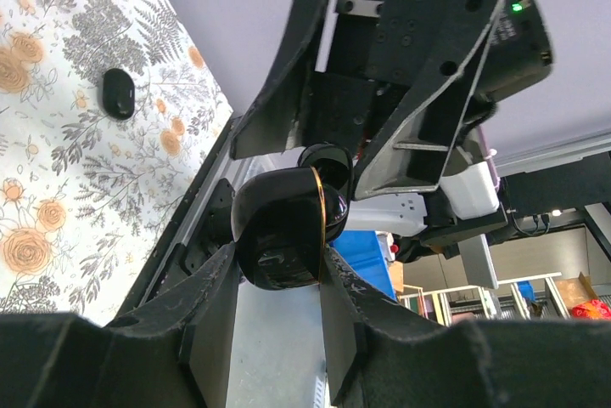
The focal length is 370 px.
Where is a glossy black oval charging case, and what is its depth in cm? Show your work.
Location: (118, 84)
Endpoints: (102, 93), (134, 93)
Size in the image = 134 - 102 = 32 px
Physical size ~ 3.7 cm
Distance from the camera = focal length * physical size / size in the image = 370 * 3.7 / 32 = 42.8 cm
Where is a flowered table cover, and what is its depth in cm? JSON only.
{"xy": [55, 183], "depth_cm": 35.5}
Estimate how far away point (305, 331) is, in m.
0.78
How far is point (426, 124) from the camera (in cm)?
20.0
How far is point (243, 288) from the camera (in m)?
0.61
